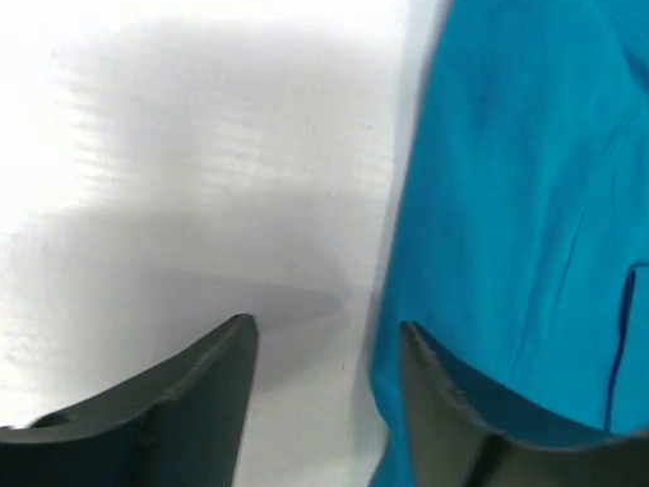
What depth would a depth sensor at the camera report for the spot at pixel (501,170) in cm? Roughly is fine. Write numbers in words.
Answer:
seventeen centimetres
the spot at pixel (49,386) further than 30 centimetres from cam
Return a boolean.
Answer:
false
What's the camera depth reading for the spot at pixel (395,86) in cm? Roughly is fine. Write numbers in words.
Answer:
fifteen centimetres
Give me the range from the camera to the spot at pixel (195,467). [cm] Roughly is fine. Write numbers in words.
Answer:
nine centimetres
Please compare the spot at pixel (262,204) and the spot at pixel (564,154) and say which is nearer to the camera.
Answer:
the spot at pixel (262,204)
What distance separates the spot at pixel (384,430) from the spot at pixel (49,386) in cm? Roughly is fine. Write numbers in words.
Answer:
eleven centimetres
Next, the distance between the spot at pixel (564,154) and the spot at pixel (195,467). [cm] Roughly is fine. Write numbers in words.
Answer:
fifteen centimetres
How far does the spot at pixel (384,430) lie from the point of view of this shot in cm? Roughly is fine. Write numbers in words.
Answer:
eighteen centimetres
